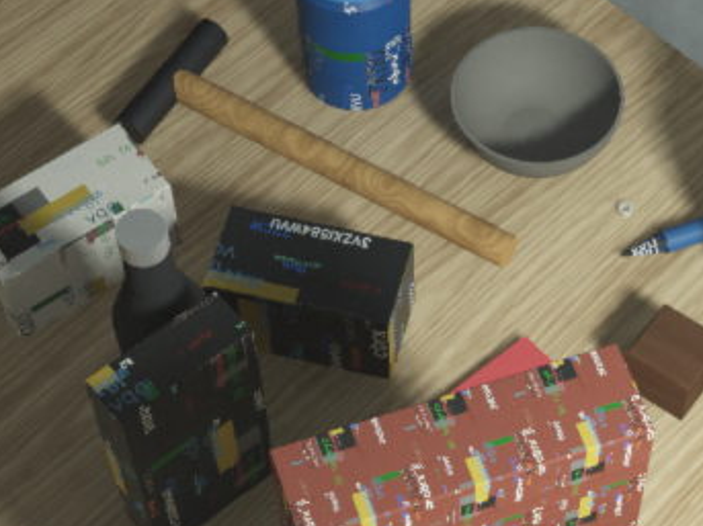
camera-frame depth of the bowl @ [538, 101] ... 1.50m
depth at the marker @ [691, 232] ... 1.41m
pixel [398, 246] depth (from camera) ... 1.35m
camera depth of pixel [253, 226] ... 1.36m
